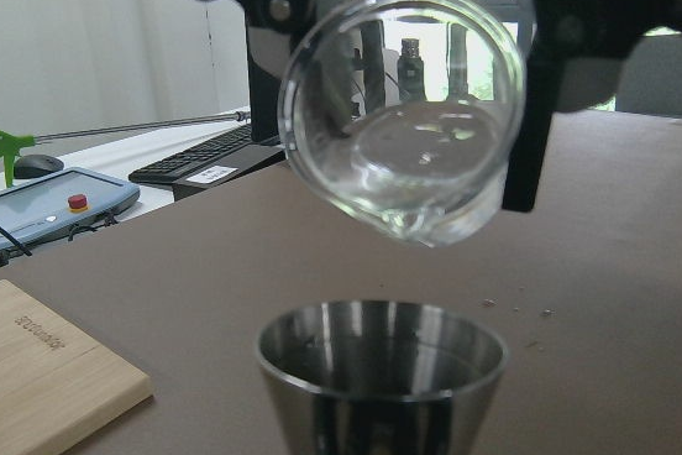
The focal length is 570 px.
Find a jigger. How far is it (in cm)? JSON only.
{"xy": [382, 386], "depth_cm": 12.4}
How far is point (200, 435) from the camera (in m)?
0.38
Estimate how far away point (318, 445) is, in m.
0.10
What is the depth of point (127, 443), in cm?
37.3
